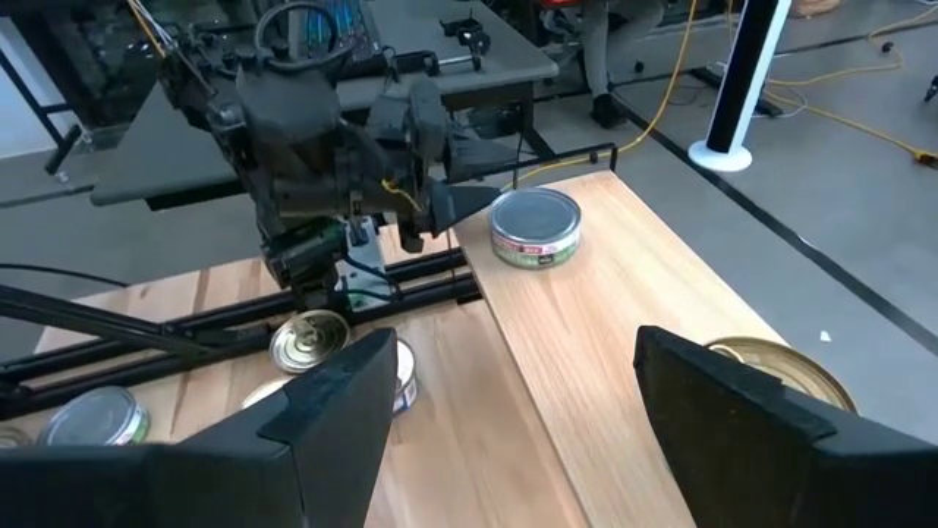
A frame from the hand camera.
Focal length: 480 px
**Question:** Do you know how wide the tin located at column 535, row 217 is? (in cm) Answer in JSON.
**Answer:** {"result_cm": 8.0}

**Question:** How far into the scene is the tin located at column 535, row 217, counting from the camera? (in cm) Answer in JSON.
**Answer:** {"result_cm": 44.4}

